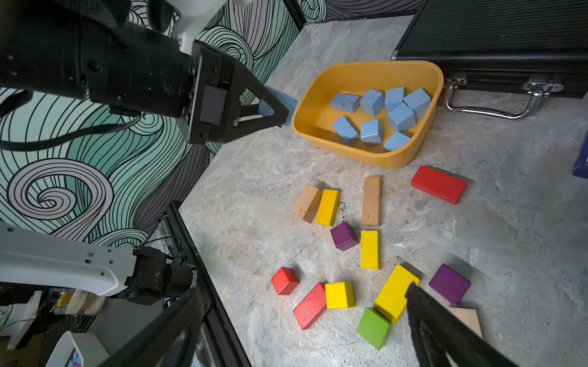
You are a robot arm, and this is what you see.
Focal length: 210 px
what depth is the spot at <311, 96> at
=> 45.8 cm
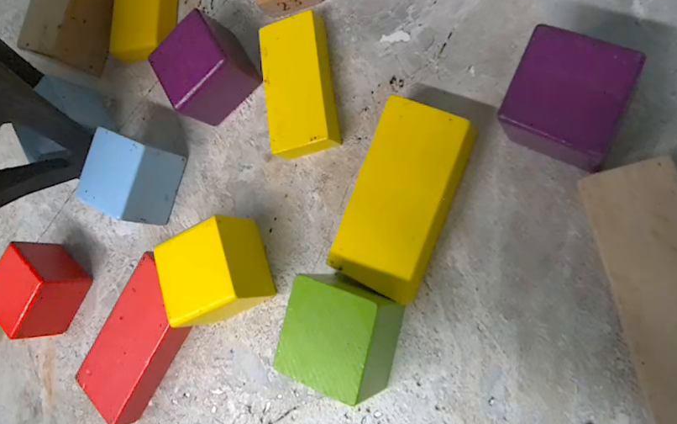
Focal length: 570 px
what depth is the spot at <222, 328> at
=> 23.0 cm
